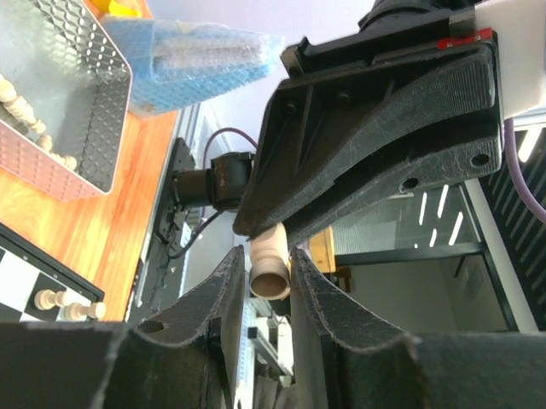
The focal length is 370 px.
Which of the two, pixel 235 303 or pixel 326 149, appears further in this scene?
pixel 326 149

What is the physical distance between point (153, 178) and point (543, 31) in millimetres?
500

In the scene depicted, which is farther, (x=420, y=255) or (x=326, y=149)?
(x=420, y=255)

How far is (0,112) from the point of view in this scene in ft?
0.995

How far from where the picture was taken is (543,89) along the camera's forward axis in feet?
0.542

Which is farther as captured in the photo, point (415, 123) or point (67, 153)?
point (67, 153)

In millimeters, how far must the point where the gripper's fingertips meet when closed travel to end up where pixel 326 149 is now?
52

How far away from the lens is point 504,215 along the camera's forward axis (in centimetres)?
419.6

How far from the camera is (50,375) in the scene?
0.102 feet

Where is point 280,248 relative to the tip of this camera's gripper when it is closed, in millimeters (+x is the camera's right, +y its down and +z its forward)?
(5, -1, 4)

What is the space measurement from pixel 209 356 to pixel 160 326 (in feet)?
0.035

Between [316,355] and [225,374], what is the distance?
24mm

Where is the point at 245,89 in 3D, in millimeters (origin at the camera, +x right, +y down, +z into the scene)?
(-63, -261, 833)

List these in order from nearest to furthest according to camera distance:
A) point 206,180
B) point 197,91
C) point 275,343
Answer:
point 197,91 → point 206,180 → point 275,343

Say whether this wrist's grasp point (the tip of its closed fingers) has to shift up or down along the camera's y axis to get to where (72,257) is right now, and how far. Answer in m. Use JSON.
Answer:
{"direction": "down", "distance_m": 0.035}

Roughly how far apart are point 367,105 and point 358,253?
4704 millimetres

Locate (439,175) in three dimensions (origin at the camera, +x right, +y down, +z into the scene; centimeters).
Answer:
(7.9, -1.4, 17.5)

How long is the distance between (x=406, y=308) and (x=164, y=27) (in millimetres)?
4671

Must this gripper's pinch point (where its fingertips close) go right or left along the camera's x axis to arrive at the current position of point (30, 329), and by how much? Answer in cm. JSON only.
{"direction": "left", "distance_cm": 2.0}

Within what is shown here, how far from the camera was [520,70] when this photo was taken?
0.527ft

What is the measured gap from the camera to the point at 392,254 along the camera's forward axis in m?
4.574

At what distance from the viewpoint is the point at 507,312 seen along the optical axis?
143.79 inches

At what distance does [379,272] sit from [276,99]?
486.3 cm

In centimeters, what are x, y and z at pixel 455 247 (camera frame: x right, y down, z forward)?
(213.0, 50.4, 430.2)

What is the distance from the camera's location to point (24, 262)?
0.950ft

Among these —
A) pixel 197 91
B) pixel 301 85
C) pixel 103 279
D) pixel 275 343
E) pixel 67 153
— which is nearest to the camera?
pixel 301 85

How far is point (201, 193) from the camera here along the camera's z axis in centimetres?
59.2
